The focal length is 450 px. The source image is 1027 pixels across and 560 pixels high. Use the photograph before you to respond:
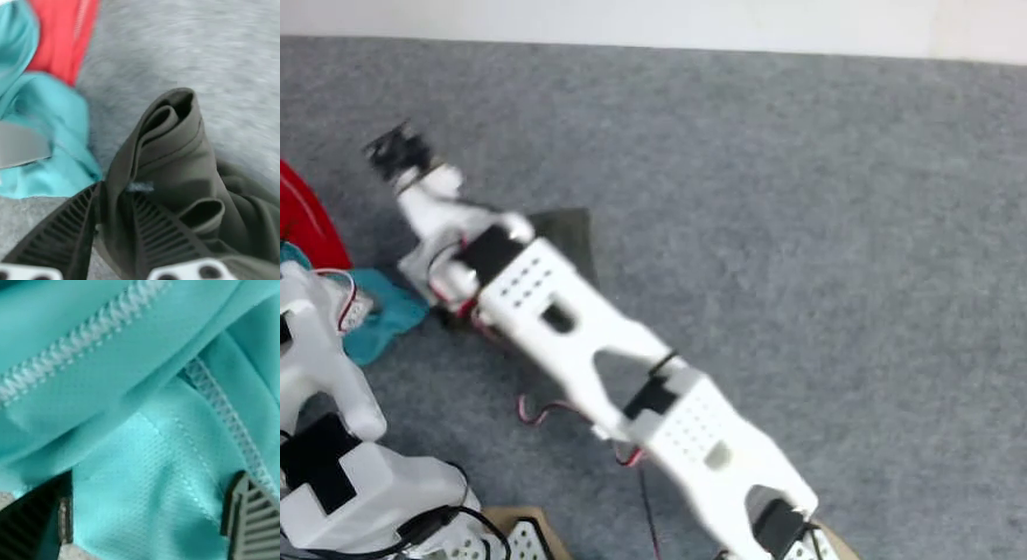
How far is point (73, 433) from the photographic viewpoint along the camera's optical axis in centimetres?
10.2

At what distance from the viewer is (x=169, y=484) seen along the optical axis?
0.401 ft

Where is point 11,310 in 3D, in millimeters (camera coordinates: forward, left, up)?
(84, 24, 21)

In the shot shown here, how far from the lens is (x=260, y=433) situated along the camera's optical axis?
0.124 m

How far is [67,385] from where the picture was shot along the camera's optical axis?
92 millimetres

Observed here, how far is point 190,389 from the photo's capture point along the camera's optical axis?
118 mm

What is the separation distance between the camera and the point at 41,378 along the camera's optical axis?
9.1cm

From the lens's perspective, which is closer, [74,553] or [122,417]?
[122,417]

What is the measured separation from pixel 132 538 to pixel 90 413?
0.044 m

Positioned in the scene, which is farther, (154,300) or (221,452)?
(221,452)

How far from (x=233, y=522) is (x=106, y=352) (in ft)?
0.164

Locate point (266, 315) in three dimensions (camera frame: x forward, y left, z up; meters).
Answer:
(0.115, -0.031, 0.026)

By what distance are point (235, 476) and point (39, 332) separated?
6.6 centimetres

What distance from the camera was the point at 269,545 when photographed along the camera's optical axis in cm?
9.8

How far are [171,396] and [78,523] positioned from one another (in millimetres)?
43

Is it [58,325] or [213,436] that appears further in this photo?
[213,436]

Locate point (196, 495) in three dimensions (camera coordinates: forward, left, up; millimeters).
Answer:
(123, -15, -20)

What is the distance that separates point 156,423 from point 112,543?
0.035m

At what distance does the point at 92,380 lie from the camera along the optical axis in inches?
3.66

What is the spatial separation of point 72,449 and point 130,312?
34 millimetres

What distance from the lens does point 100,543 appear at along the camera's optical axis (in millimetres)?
124
